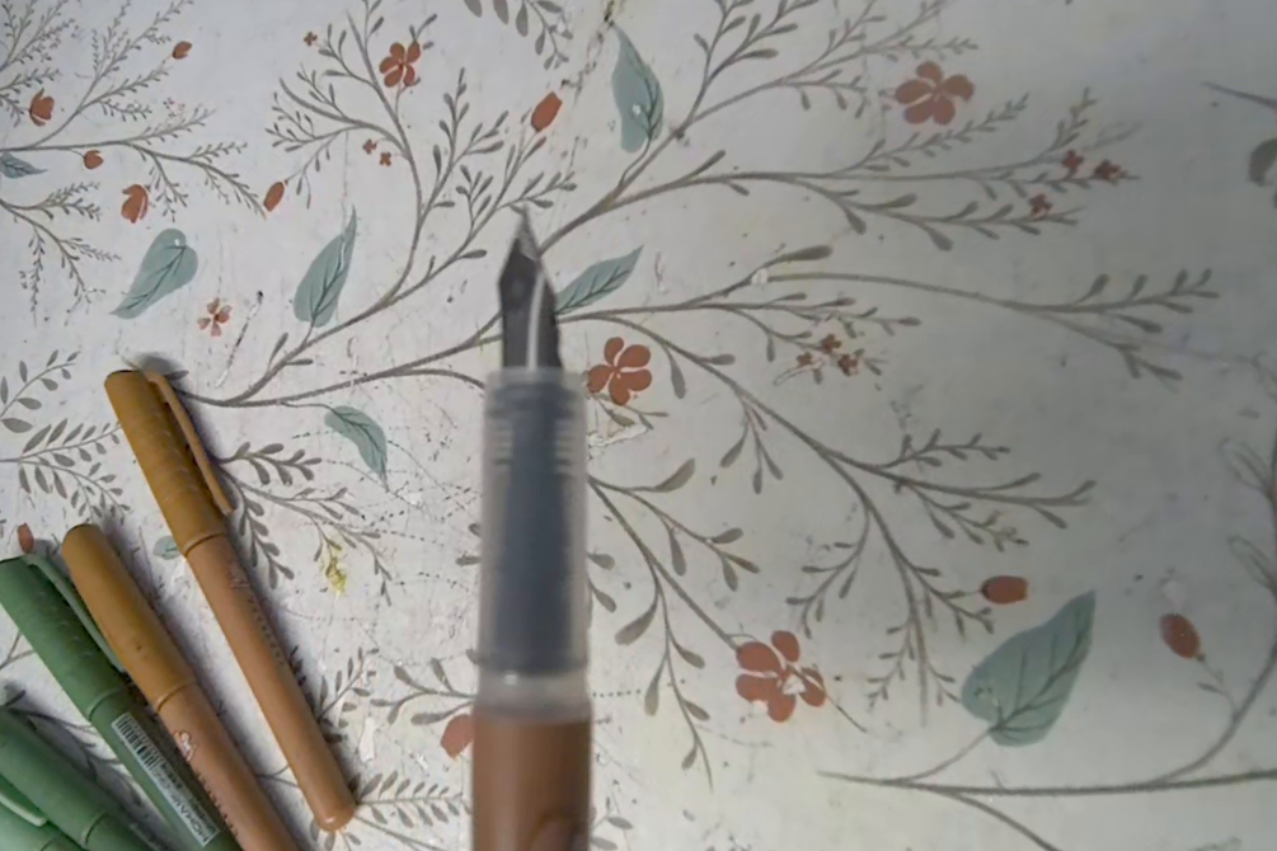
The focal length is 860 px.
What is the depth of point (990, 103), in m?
0.188
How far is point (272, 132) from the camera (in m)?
0.253
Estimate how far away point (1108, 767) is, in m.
0.168
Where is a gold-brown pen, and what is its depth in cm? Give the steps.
Position in the image: (160, 432)
Opposite edges: (131, 369), (345, 823)
Span in the image = √((345 − 131)² + (823 − 369)²) = 502 px
Actual span ≈ 13.4 cm
Depth = focal length × actual span ÷ span in the image = 860 × 13.4 ÷ 502 = 23.0 cm
